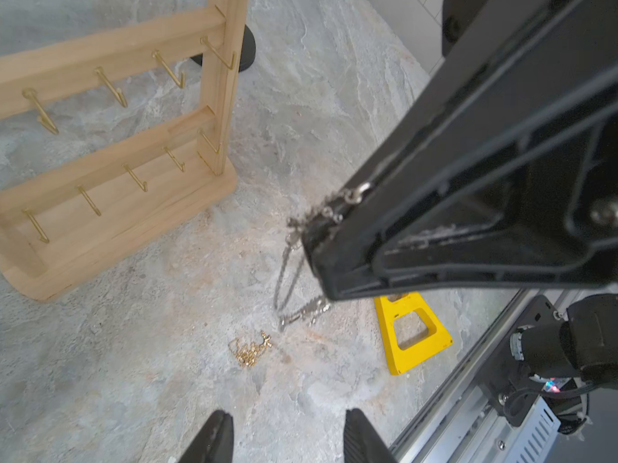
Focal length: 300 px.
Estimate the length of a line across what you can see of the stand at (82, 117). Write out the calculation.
Physical size ~ 18.3 cm
Opposite edges: (55, 44), (132, 252)
Size in the image = sqrt((132 - 55)**2 + (252 - 44)**2) = 222 px
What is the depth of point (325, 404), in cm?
32.1
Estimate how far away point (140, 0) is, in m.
0.45
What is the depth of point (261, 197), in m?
0.39
